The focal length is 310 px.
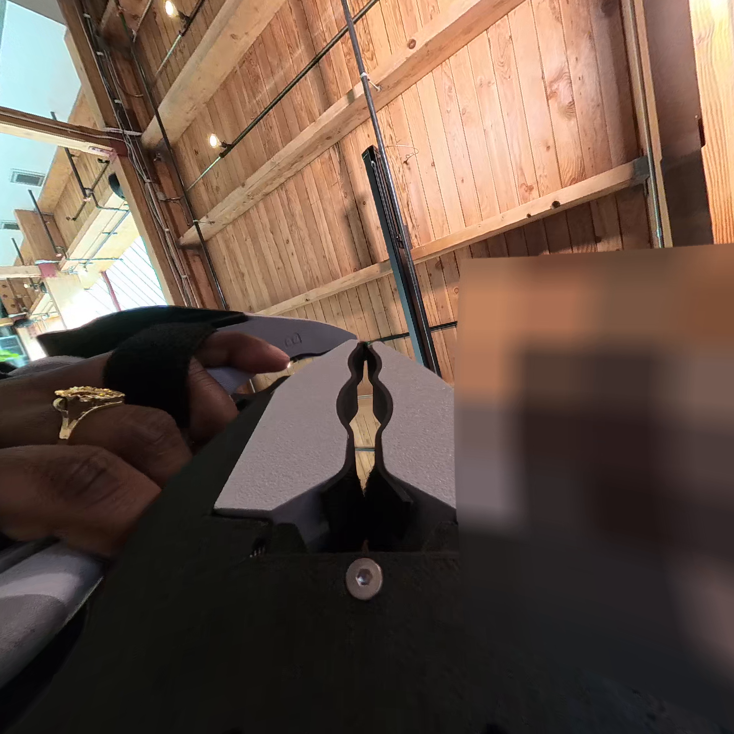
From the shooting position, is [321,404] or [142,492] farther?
[321,404]

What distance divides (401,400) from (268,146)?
396.9 centimetres

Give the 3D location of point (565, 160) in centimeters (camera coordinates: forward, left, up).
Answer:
(197.9, -127.9, 132.6)

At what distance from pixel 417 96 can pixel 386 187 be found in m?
0.78

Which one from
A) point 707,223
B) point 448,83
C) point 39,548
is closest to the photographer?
point 39,548

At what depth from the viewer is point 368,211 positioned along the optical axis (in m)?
2.79

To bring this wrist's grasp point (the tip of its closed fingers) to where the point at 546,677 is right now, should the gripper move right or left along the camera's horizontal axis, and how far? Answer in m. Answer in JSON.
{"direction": "right", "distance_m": 0.024}

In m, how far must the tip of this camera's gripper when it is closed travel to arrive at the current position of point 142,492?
0.10

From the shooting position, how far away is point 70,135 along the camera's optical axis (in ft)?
11.11

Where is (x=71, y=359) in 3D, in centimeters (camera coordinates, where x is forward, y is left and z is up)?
(11.2, 10.7, 0.3)

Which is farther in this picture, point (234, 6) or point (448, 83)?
point (234, 6)

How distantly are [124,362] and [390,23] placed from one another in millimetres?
3363

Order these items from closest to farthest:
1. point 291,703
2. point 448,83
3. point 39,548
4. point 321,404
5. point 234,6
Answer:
point 291,703, point 39,548, point 321,404, point 448,83, point 234,6

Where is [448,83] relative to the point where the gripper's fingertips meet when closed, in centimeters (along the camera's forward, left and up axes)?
(205.0, -57.9, 201.2)

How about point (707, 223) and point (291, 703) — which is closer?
point (291, 703)

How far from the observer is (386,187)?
2.23 m

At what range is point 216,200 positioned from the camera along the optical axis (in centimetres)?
380.2

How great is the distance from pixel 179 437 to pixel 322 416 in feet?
0.13

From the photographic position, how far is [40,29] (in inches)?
136.27

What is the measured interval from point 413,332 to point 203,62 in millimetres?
3348

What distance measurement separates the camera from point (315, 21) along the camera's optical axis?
256.6 cm

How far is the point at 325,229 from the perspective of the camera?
10.126 feet

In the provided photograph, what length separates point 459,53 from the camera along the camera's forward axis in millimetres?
2110

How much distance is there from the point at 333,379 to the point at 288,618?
6.5 cm

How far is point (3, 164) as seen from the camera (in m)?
4.26

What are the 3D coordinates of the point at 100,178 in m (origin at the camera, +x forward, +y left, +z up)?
(4.271, 3.692, 2.611)

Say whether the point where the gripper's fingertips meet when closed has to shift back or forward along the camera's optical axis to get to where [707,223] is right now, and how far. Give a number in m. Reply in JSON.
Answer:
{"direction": "forward", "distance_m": 0.880}
